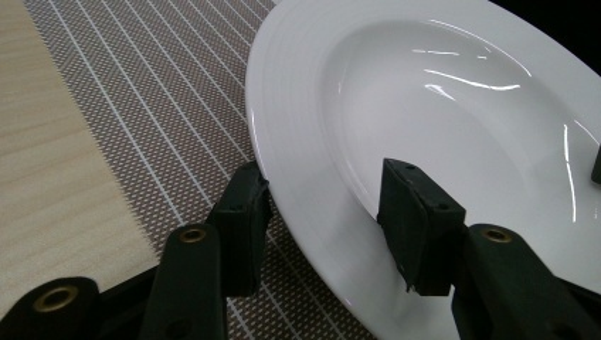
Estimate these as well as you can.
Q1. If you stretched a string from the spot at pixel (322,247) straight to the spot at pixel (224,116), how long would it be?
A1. 9.9 centimetres or so.

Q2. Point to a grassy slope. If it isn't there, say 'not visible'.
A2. not visible

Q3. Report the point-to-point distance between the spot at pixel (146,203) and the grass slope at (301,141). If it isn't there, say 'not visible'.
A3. not visible

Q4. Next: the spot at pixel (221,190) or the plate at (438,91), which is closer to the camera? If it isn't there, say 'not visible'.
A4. It's the spot at pixel (221,190).

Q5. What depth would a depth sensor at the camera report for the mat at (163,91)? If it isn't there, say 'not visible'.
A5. The depth is 15.7 centimetres.

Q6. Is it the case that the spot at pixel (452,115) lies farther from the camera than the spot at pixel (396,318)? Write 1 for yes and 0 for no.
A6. 1

